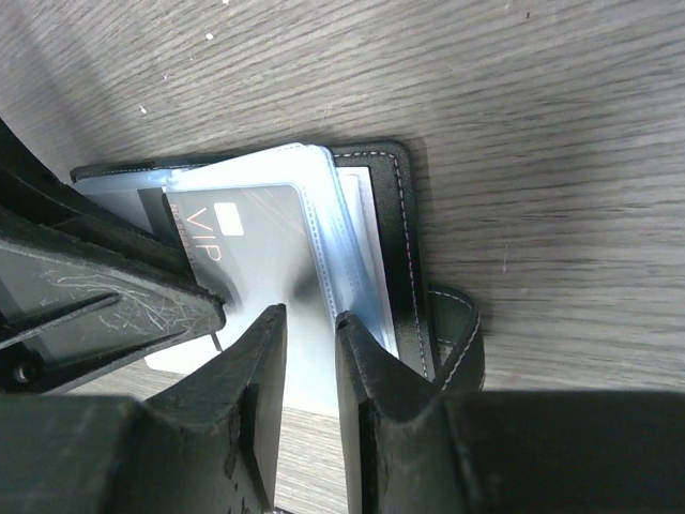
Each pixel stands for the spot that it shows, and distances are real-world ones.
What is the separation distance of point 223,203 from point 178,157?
0.103ft

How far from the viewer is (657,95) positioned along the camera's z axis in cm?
8.9

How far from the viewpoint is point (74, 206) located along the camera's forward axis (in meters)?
0.163

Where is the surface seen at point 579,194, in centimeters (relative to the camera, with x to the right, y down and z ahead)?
(5.2, -1.4, 10.3)

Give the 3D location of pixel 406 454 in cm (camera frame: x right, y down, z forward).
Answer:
(0.7, 2.1, 4.9)

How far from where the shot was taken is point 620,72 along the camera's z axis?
90 millimetres

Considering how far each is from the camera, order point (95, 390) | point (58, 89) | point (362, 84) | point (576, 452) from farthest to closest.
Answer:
1. point (95, 390)
2. point (58, 89)
3. point (362, 84)
4. point (576, 452)

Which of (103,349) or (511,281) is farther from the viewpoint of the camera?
(103,349)

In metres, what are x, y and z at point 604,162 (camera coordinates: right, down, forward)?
(0.054, -0.020, 0.098)

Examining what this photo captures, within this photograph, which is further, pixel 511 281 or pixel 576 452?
pixel 511 281

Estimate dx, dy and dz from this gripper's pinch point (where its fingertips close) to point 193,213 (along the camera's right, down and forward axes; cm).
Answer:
(-4.0, -3.5, 0.7)

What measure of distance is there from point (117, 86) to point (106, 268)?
6.7cm

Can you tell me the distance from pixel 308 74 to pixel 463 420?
109 millimetres

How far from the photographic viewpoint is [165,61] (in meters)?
0.146

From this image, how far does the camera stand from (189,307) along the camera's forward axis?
6.13 inches

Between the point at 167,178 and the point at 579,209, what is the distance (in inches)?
4.94

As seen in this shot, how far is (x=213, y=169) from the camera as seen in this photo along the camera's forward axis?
14.3 cm

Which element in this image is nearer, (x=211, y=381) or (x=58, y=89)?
(x=211, y=381)

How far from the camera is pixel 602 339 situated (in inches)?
4.55

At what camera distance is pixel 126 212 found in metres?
0.176

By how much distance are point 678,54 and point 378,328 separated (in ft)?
0.311

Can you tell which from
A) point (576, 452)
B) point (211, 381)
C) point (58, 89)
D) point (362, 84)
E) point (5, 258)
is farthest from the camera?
point (58, 89)

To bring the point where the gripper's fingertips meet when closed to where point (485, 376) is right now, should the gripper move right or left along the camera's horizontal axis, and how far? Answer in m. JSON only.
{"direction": "right", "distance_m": 0.053}

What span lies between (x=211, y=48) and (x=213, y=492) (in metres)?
0.122

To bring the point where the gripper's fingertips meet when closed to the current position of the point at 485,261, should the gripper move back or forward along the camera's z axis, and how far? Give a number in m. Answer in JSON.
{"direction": "back", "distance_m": 0.027}

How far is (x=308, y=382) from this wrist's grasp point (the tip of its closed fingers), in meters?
0.035

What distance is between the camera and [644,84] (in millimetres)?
89
